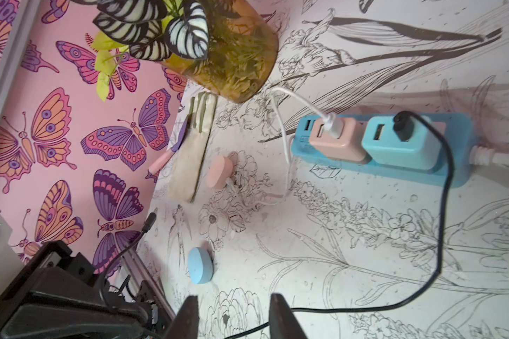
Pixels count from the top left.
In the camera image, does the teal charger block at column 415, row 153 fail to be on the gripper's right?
No
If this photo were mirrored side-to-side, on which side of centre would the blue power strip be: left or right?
Left
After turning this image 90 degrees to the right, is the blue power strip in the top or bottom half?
Bottom
